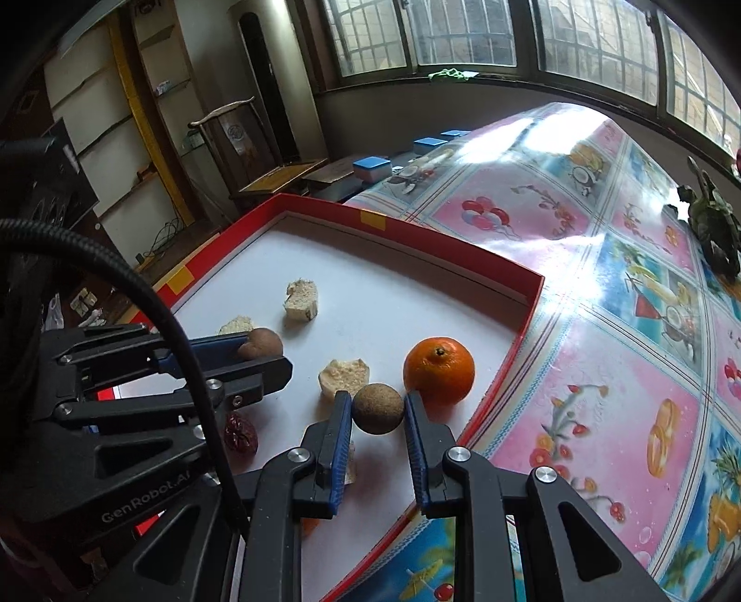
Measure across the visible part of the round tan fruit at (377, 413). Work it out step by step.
Physical size ≈ 2.2 cm
Endpoints: (377, 383), (377, 435)
Size in pixels = 435 - 383 = 52 px
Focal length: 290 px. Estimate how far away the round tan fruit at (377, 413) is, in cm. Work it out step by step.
Depth = focal length × physical size / size in pixels = 290 × 2.2 / 52 = 12.3 cm
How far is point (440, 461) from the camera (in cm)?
7.6
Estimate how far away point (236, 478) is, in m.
0.07
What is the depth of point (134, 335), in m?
0.11
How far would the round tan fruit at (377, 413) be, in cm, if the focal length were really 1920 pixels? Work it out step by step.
Depth = focal length × physical size / size in pixels = 1920 × 2.2 / 52 = 81.2 cm
